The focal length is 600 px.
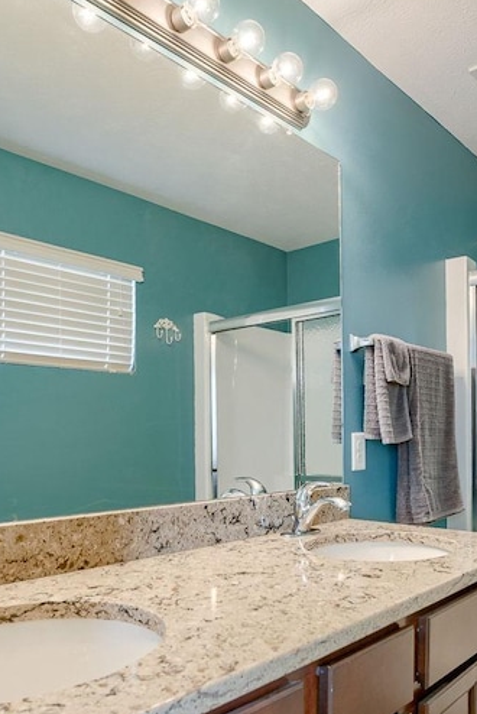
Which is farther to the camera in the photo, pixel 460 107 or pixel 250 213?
pixel 460 107

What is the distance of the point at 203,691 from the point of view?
1.93 ft

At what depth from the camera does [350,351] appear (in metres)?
1.89

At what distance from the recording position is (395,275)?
2188 millimetres

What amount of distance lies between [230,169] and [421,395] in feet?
3.25

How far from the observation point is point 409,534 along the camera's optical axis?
1578 mm

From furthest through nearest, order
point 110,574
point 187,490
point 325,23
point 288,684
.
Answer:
point 325,23
point 187,490
point 110,574
point 288,684

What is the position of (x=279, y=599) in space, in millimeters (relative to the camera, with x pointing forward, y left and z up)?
(916, -67, -392)

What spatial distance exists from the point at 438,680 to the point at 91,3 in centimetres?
149

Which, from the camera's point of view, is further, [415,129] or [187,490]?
[415,129]

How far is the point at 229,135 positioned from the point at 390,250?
81 cm

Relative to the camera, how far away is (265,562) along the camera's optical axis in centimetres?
119

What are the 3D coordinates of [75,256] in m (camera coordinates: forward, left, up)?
(1.24, 0.32, 0.19)

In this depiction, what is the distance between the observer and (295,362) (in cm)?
173

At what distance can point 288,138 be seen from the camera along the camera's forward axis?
180cm

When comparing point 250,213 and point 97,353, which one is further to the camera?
point 250,213

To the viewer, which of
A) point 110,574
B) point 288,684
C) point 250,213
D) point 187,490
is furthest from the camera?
point 250,213

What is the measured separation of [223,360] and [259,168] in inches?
21.9

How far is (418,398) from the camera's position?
203 cm

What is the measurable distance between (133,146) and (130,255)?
0.24 meters

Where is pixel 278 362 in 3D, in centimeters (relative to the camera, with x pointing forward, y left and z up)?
(168, -11, -2)

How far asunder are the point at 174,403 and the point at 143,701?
2.80 feet

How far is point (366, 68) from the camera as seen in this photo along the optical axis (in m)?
2.18
